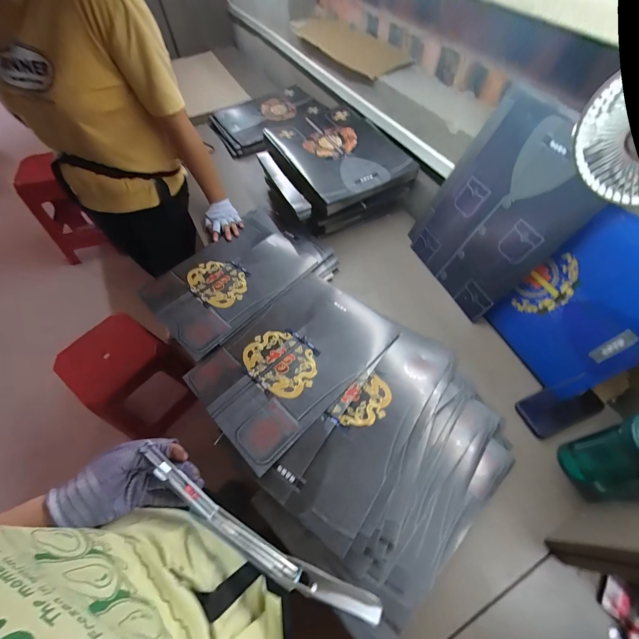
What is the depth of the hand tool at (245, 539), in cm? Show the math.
Opposite edges: (140, 451), (381, 618)
Actual size parallel to the image plane ≈ 34.7 cm
Apparent size = sqrt((381 - 140)^2 + (618 - 451)^2) = 293 px
Focal length ≈ 300 px
Depth = focal length * actual size / apparent size = 300 * 34.7 / 293 = 35.5 cm
